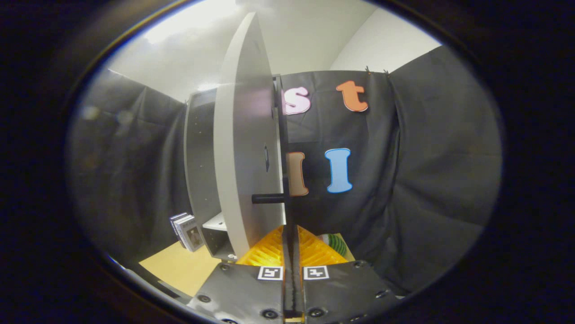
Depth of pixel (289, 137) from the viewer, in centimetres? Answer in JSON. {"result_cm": 90.1}
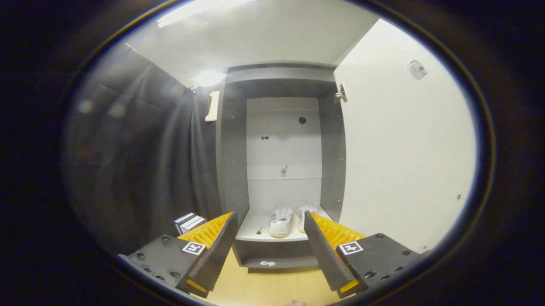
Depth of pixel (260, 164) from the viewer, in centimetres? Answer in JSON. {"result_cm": 63.9}
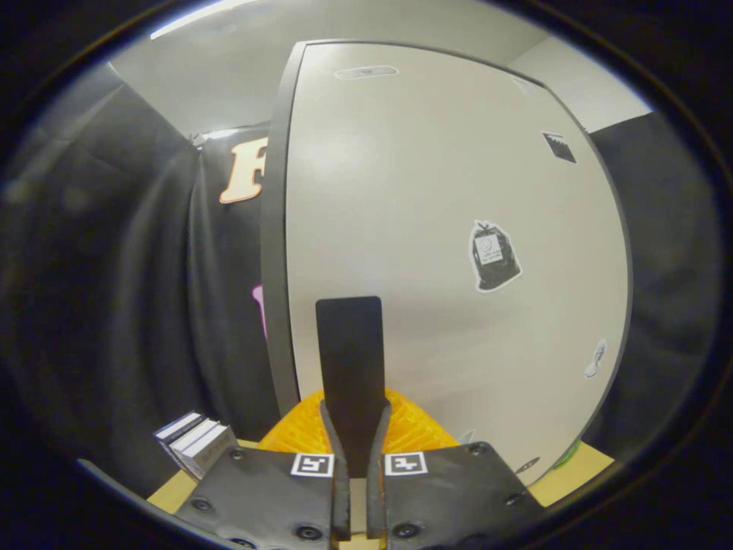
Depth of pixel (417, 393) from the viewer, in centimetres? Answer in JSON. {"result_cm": 15.0}
